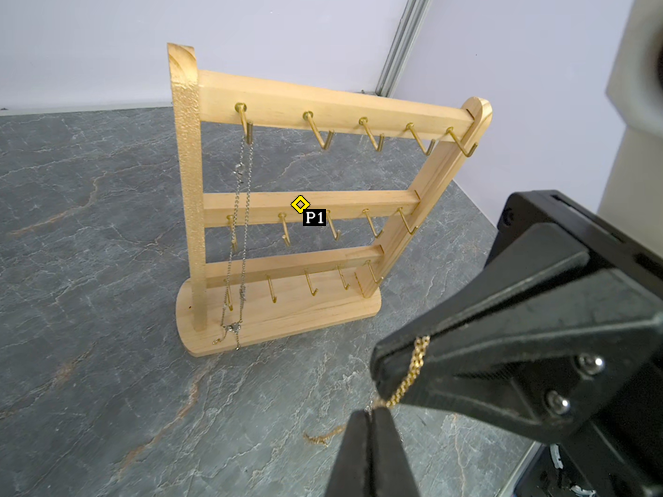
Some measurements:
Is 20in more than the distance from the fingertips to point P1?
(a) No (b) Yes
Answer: (b)
